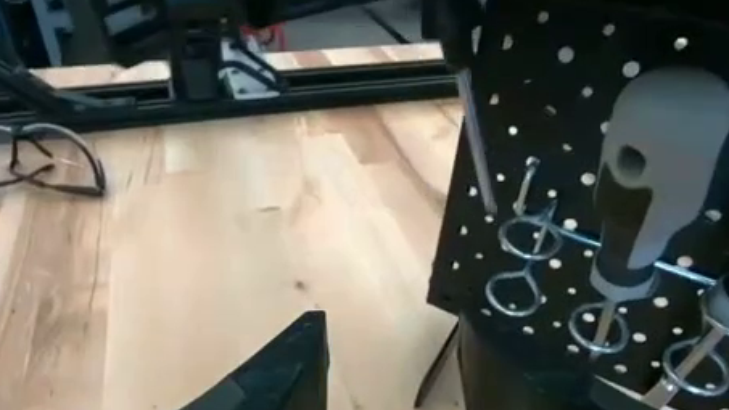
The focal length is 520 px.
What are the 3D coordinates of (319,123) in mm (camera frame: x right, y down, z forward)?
(-49, -87, 561)

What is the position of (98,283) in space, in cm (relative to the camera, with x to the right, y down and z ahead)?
(-18.6, 5.5, 35.0)

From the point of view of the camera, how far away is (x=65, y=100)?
19.84 inches

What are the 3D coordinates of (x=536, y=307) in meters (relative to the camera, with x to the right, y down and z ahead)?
(0.082, 0.049, 0.247)

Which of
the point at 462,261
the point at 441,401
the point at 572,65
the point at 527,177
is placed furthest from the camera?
the point at 441,401

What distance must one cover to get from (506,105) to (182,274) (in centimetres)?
25.8

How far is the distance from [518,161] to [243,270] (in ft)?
0.738

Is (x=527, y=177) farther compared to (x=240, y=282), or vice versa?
(x=240, y=282)

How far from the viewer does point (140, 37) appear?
0.170 meters

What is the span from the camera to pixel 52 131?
48.6 centimetres

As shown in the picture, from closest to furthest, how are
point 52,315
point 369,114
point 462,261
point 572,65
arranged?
point 572,65 < point 462,261 < point 52,315 < point 369,114

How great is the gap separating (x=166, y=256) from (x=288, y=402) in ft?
1.125

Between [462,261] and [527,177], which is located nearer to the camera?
[527,177]

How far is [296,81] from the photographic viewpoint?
61.5 centimetres

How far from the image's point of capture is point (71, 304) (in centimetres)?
33.4

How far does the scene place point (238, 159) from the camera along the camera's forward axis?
491 millimetres

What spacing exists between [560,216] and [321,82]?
0.445m

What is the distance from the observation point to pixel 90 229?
1.303ft

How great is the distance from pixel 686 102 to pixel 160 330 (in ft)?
0.986

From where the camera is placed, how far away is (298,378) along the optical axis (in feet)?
0.233

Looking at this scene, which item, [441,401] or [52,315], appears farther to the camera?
[52,315]

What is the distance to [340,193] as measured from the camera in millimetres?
457

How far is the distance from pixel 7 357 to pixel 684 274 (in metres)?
0.358
